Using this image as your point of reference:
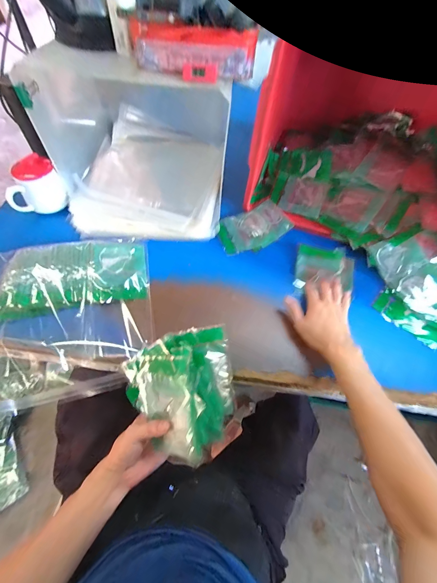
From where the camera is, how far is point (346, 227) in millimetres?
604

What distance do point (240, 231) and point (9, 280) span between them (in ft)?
1.602

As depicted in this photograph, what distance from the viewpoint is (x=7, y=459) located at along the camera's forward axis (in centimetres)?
93.5

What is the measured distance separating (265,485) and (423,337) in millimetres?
437

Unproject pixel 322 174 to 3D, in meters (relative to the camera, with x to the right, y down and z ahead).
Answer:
(0.266, -0.300, 0.653)

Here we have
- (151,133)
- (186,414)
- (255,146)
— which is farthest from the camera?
(151,133)

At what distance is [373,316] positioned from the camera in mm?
540

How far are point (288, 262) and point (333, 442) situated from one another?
860 mm

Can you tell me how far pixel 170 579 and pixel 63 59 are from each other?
96.8cm

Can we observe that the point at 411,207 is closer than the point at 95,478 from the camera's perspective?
No

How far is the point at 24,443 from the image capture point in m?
1.012

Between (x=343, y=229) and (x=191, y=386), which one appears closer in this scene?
(x=191, y=386)

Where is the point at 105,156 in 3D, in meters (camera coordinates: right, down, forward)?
(-0.310, -0.369, 0.700)

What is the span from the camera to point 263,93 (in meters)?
0.438

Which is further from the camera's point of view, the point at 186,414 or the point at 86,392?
the point at 86,392

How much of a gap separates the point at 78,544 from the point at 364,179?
86.3 cm

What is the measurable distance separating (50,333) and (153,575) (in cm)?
38.2

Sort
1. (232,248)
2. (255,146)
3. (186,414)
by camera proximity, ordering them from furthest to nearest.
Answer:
(232,248)
(255,146)
(186,414)

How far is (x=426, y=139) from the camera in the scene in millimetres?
662

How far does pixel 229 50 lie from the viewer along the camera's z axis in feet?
1.301

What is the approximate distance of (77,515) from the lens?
13.76 inches

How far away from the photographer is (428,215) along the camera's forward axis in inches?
23.31

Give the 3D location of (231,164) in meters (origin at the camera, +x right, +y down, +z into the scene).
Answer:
(0.034, -0.319, 0.641)
